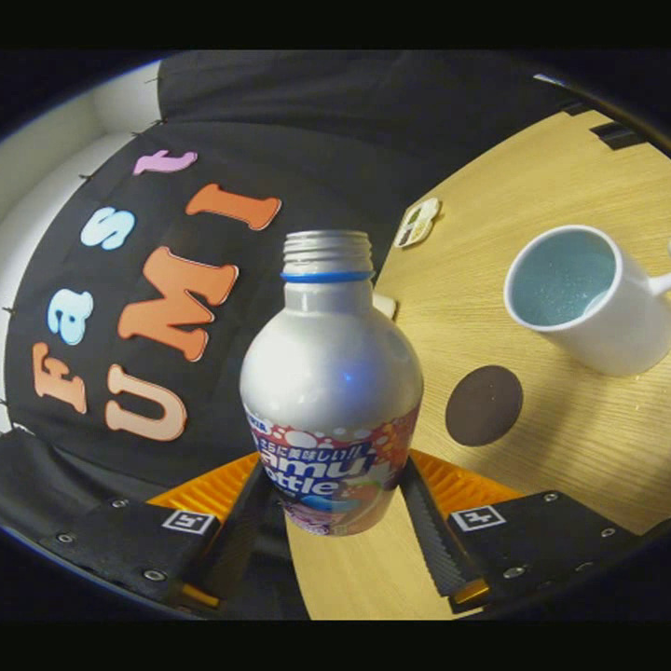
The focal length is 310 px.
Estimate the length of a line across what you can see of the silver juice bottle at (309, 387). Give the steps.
True size ≈ 6.0 cm
Opposite edges: (244, 407), (416, 355)
Size in pixels = √((416 − 244)² + (407 − 355)²) = 180 px
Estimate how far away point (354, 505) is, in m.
0.109
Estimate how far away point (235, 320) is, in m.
0.687
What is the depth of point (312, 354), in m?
0.087
